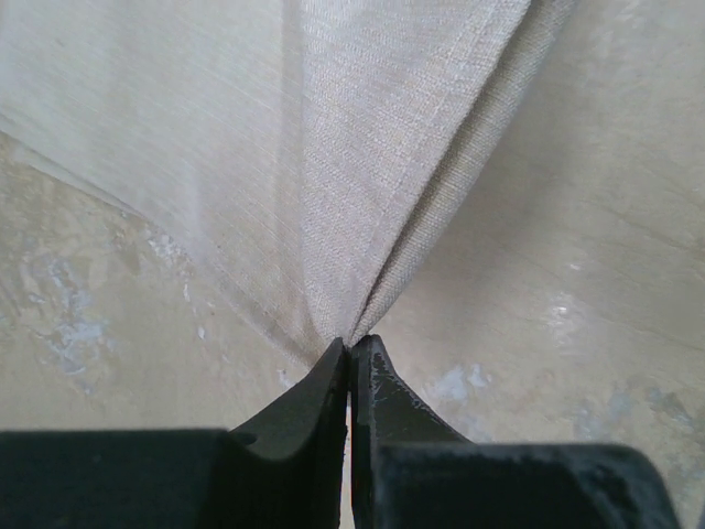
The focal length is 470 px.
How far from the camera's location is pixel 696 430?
0.775 ft

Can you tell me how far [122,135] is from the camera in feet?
0.79

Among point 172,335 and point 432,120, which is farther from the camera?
point 172,335

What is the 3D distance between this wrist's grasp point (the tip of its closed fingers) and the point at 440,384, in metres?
0.12

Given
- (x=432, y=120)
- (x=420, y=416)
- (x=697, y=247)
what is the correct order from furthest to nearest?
(x=697, y=247) → (x=432, y=120) → (x=420, y=416)

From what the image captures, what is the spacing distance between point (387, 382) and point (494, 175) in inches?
5.75

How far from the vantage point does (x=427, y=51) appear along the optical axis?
192 millimetres

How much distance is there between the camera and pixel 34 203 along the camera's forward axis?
0.836 feet

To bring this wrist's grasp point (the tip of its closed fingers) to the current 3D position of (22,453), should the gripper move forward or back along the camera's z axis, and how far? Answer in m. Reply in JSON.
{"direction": "back", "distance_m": 0.113}

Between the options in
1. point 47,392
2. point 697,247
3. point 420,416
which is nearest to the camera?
point 420,416

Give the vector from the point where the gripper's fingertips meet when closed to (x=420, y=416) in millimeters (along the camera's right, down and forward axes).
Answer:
(11, 2, -60)

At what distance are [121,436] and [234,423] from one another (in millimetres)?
251

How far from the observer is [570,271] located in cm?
22.7

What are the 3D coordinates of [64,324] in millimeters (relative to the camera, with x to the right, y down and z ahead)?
(-157, 33, 268)

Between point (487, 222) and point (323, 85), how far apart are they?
100 mm

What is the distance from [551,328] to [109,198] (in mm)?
235

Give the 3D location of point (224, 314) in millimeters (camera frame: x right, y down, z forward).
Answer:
(-67, 27, 255)

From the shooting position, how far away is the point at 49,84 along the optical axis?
0.787 feet

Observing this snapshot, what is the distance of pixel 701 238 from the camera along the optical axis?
0.707 ft

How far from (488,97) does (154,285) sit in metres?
0.19

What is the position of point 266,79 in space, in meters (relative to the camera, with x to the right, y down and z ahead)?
(-0.040, -0.086, 0.224)

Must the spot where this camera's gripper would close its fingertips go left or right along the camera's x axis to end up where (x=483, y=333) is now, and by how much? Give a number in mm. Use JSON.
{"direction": "right", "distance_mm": 65}

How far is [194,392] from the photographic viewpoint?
26.8cm

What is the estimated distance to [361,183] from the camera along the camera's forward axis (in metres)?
0.20

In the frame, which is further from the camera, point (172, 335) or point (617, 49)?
point (172, 335)

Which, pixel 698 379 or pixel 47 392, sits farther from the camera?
pixel 47 392

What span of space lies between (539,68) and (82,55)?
0.706 ft
